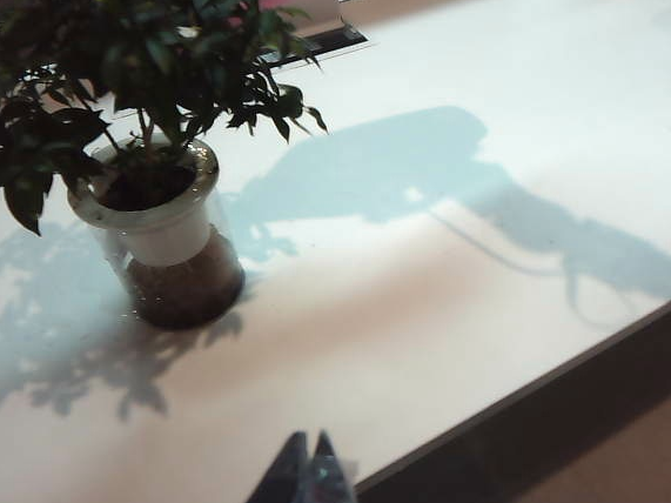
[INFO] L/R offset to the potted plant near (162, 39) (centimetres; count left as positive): +11.4
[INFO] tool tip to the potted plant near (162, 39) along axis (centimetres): 27.7
